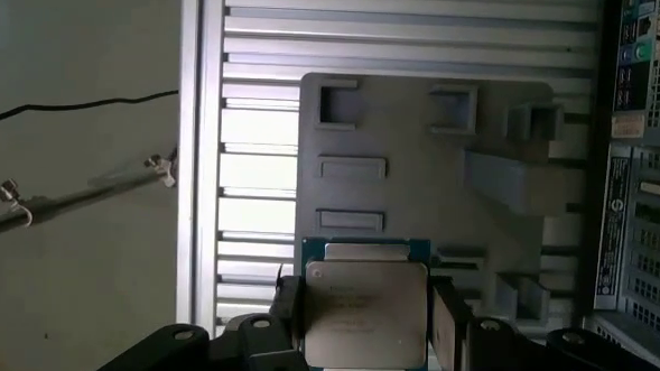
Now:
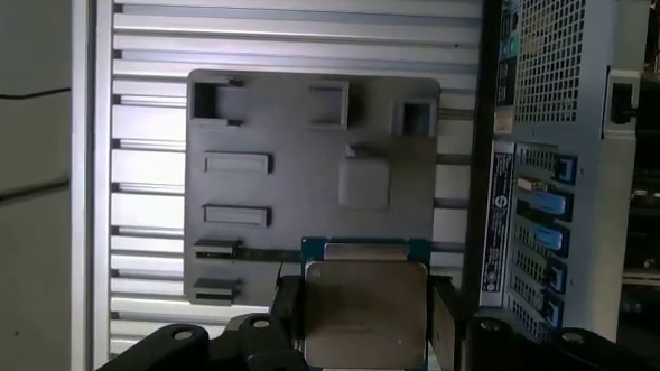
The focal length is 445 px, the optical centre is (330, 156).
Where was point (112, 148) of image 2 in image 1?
[220, 152]
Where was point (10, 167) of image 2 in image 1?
[39, 169]
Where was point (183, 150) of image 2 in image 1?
[294, 154]
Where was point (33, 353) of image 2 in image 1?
[61, 356]
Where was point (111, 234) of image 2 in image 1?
[217, 240]
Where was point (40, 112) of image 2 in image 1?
[70, 113]
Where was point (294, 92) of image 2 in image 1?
[409, 96]
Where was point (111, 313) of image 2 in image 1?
[216, 318]
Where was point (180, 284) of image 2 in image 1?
hidden
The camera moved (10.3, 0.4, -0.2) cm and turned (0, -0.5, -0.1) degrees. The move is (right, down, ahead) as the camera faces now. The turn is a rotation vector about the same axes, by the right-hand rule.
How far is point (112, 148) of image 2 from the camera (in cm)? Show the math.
In image 1: (220, 152)
Lens distortion: small
Corrected for the turn = (220, 152) rotated by (0, 0.5, 0.1) degrees = (224, 152)
Disparity in x = 224 − 112 = 112 px
Pixels from centre = 224 − 330 = -106 px
Depth = (focal length × move right − pixels from centre × move ahead) ÷ disparity = (445 × 10.3 − (-106) × (-0.2)) ÷ 112 = (4583.5 − 21.2) ÷ 112 = 4562.3 ÷ 112 = 40.7 cm
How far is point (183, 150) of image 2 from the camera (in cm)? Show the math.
In image 1: (294, 154)
Lens distortion: small
Corrected for the turn = (294, 154) rotated by (0, 0.5, 0.1) degrees = (298, 154)
Disparity in x = 298 − 183 = 115 px
Pixels from centre = 298 − 330 = -32 px
Depth = (focal length × move right − pixels from centre × move ahead) ÷ disparity = (445 × 10.3 − (-32) × (-0.2)) ÷ 115 = (4583.5 − 6.4) ÷ 115 = 4577.1 ÷ 115 = 39.8 cm
